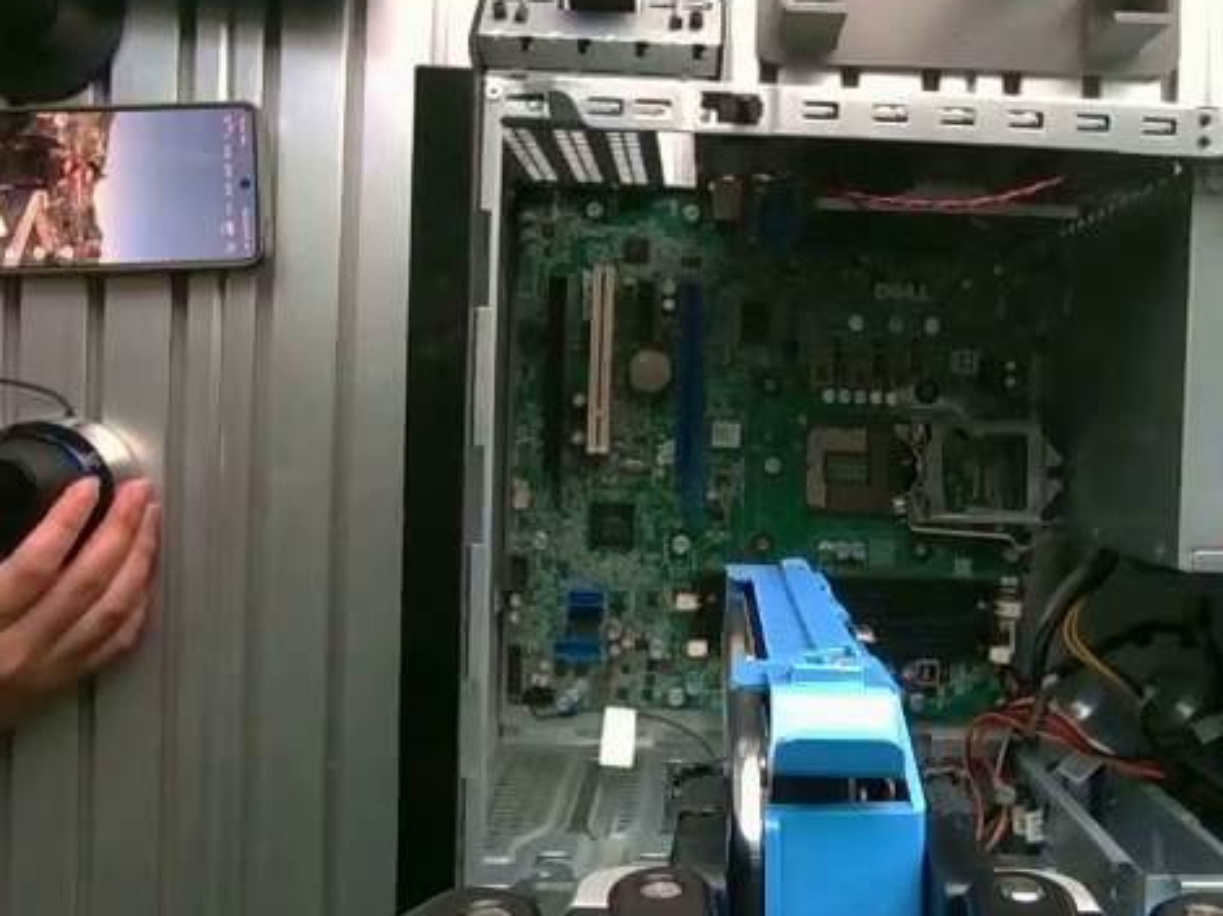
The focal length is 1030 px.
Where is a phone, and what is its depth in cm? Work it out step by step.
Position in the image: (35, 188)
Edges: (85, 107), (90, 271)
Size in the image = sqrt((90 - 85)^2 + (271 - 107)^2) = 164 px
Physical size: about 7.6 cm
Depth = focal length * physical size / size in the image = 1030 * 7.6 / 164 = 47.7 cm
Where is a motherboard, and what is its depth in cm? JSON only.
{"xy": [781, 373], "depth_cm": 48.3}
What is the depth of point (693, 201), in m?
0.481
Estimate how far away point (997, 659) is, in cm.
47.4
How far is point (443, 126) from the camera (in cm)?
32.2
